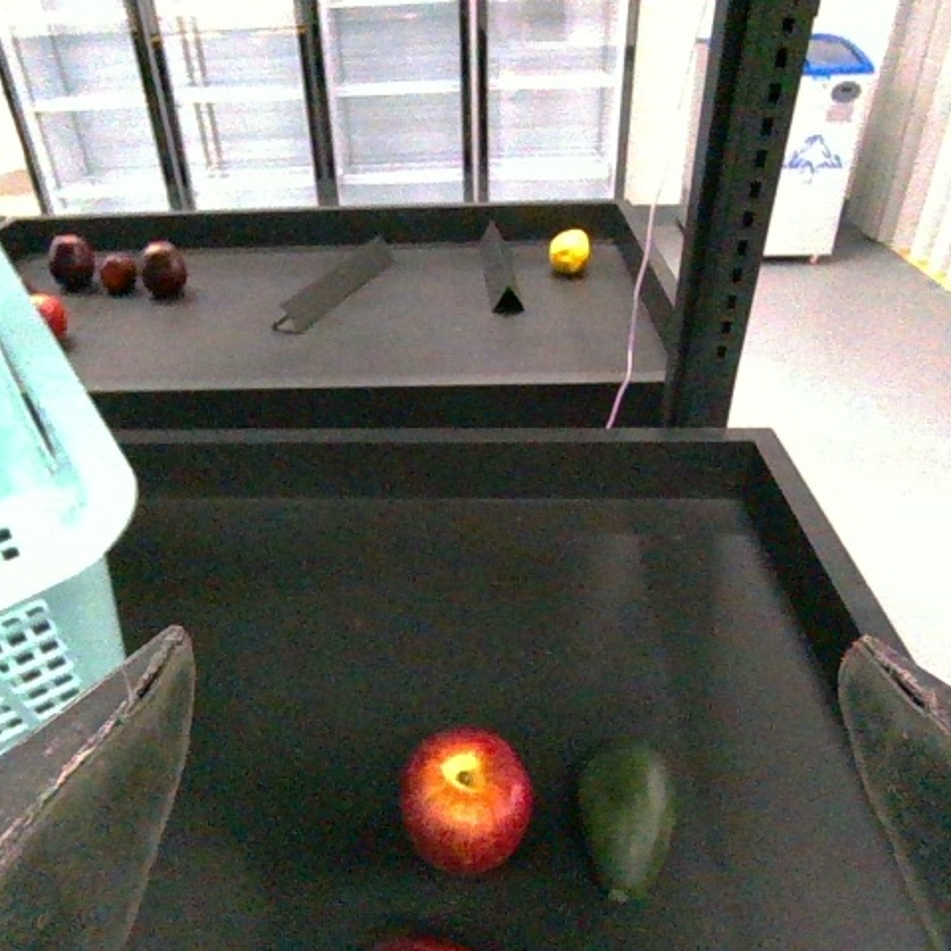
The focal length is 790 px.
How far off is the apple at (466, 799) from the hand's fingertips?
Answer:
38.9 cm
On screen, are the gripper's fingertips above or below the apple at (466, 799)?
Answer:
above
